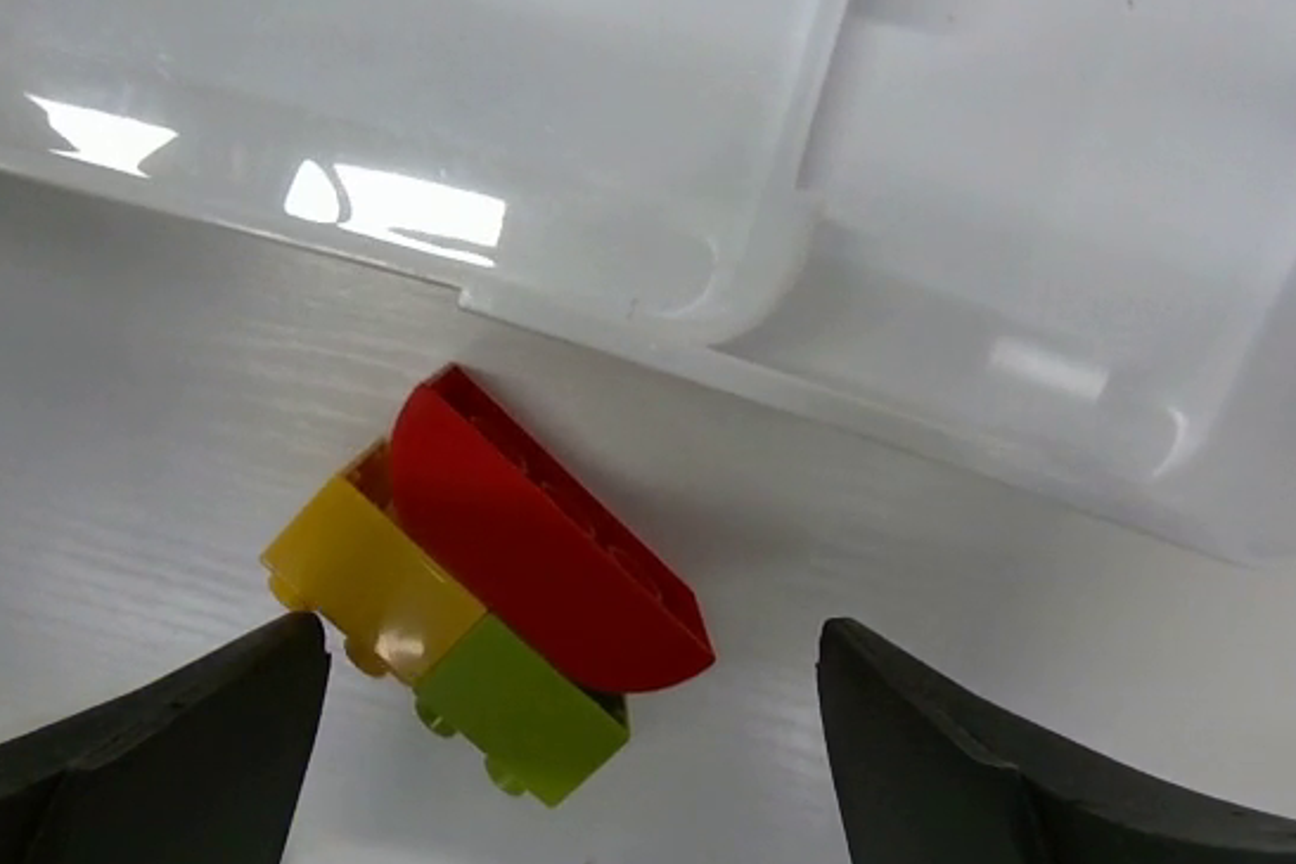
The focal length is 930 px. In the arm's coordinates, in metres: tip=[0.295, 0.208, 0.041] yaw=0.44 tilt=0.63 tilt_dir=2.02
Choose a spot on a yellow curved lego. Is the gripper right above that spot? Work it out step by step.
Yellow curved lego: pixel (342, 562)
Going straight down, the gripper lands at: (567, 638)
Offset right in the image ≈ -0.034 m
Offset up in the image ≈ 0.013 m
Image right, in the arm's axes = (cos(yaw), sin(yaw)) = (cos(0.44), sin(0.44)) = (0.905, 0.426)
Image up, in the arm's axes = (-sin(yaw), cos(yaw)) = (-0.426, 0.905)
Move = offset right × image right + offset up × image up = -0.034 × (0.905, 0.426) + 0.013 × (-0.426, 0.905) = (-0.036, -0.003) m
New position = tip + move = (0.295, 0.208) + (-0.036, -0.003) = (0.259, 0.205) m
Distance to move = √((-0.036)² + (-0.003)²) = 0.036 m
Lined up (within 0.02 m)? 0.036 ≥ 0.02, so no
